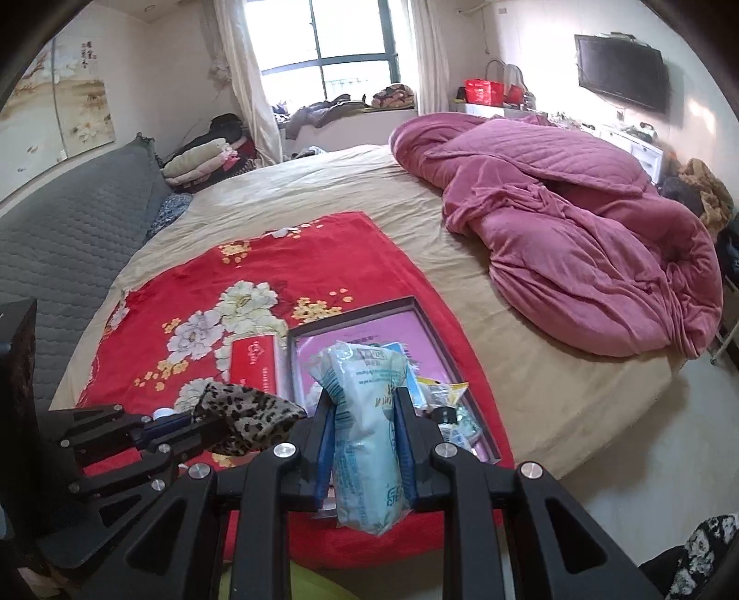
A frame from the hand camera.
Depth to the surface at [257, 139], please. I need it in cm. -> 198.7 centimetres
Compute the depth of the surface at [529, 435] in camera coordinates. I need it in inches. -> 12.4 inches
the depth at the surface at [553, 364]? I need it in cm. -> 37.8 centimetres
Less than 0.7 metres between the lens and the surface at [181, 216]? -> no
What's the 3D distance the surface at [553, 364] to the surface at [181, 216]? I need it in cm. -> 168.0 centimetres
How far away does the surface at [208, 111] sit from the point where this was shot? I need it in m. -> 1.819 metres
